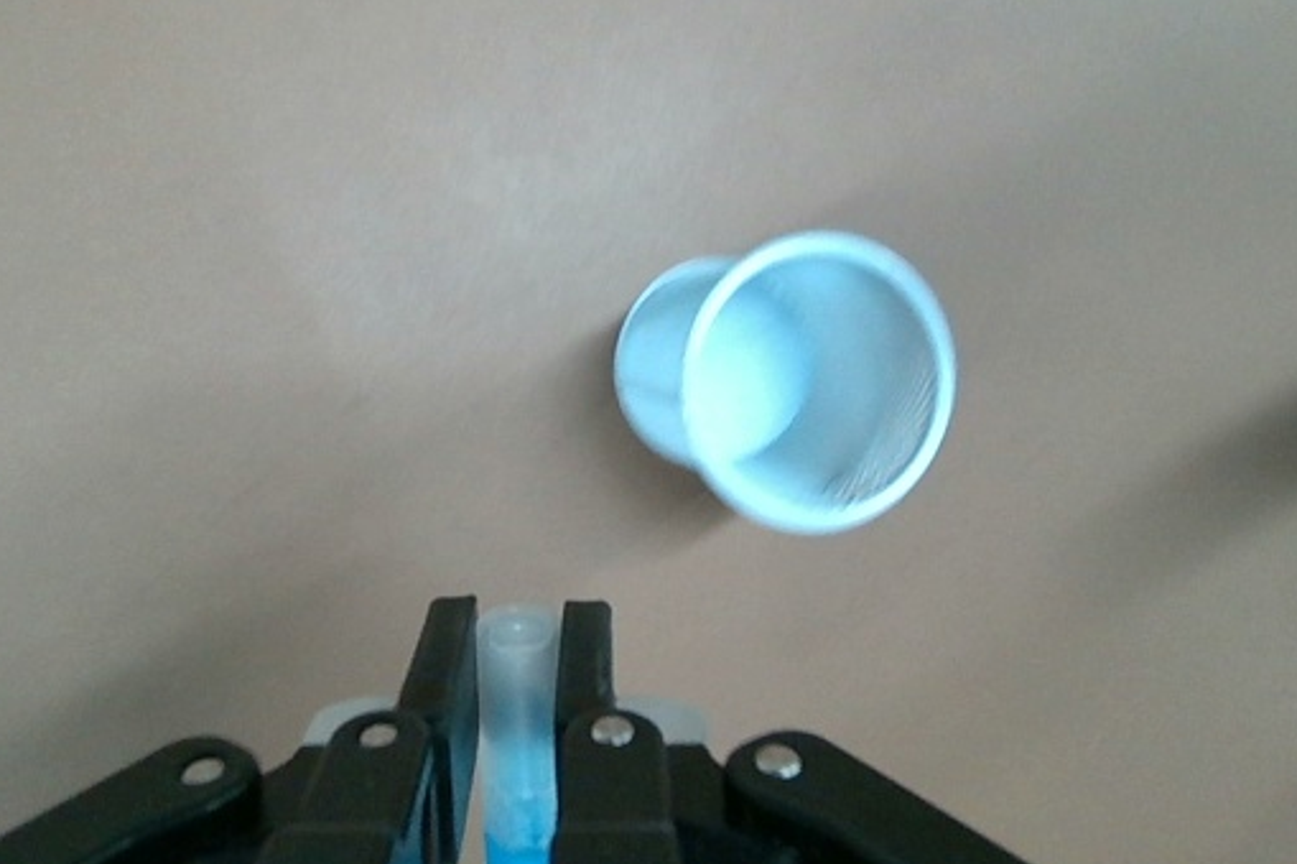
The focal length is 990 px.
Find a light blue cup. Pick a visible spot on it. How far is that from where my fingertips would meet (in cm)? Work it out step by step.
Where the fingertips would meet: pixel (519, 653), depth ≈ 16.4 cm
Light blue cup: pixel (791, 373), depth ≈ 39.5 cm
Ahead = object depth - fingertip depth = 39.5 - 16.4 = 23.1 cm
Right of the fingertips ≈ 9.4 cm
Down from the fingertips ≈ -2.8 cm
Straight-line distance = √(ahead² + right² + down²) = √(23.1² + 9.4² + (-2.8)²) = 25.1 cm
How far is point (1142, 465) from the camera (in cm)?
43.3
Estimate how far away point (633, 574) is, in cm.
38.9
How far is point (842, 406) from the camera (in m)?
0.365
